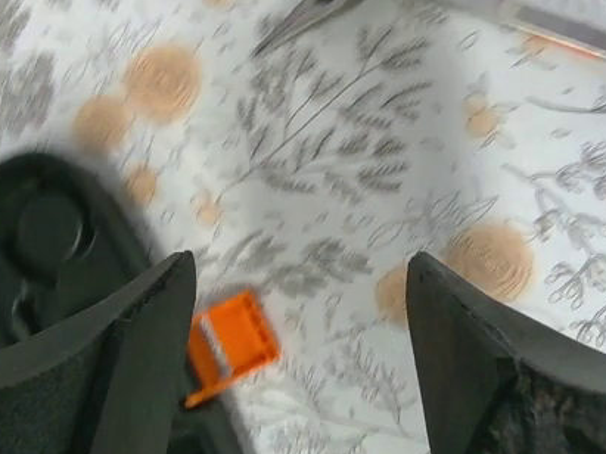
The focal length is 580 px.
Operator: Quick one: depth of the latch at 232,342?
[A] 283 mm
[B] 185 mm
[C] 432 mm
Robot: [A] 283 mm
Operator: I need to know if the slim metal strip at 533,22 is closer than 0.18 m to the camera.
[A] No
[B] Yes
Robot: [A] No
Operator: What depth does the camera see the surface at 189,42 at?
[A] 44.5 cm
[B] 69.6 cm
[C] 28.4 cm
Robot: [C] 28.4 cm
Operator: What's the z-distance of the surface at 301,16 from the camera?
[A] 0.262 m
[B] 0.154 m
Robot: [A] 0.262 m
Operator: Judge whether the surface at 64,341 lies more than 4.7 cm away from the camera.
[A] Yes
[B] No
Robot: [A] Yes
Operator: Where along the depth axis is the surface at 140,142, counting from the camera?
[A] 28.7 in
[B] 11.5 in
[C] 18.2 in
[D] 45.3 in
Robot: [B] 11.5 in
